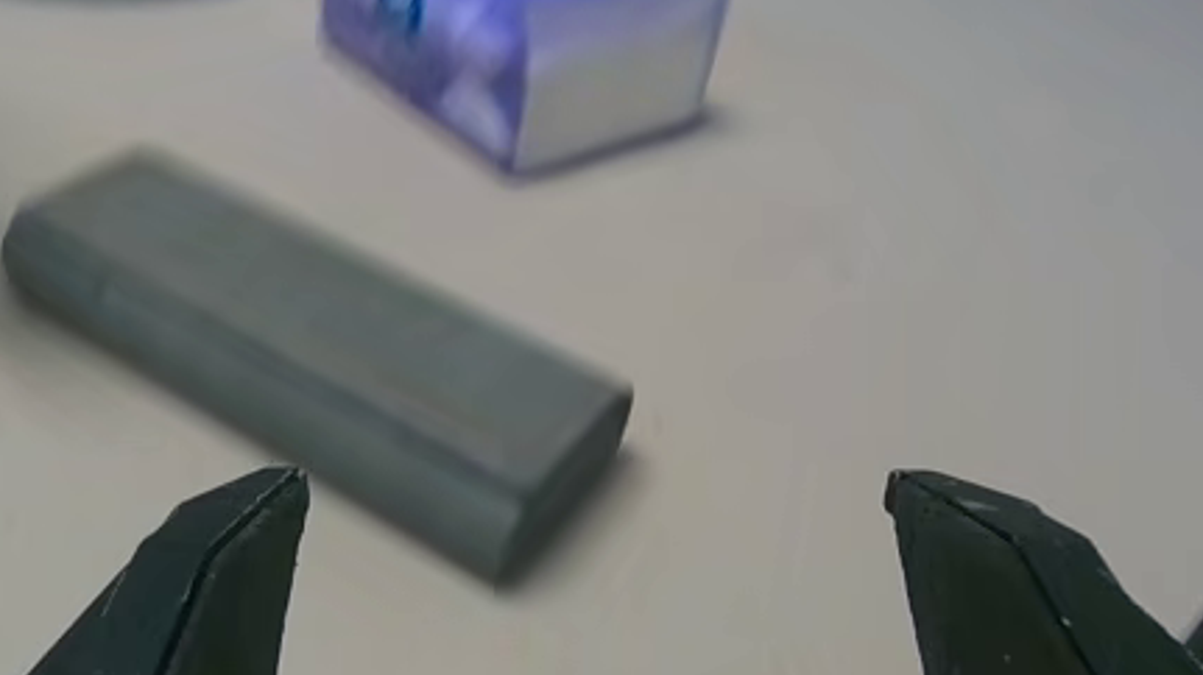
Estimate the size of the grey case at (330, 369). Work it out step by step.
True span ≈ 15.5 cm
Edges: (19, 214), (581, 494)
Span in pixels = √((581 − 19)² + (494 − 214)²) = 628 px
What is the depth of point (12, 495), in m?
0.235
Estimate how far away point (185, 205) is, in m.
0.287
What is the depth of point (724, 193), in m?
0.391
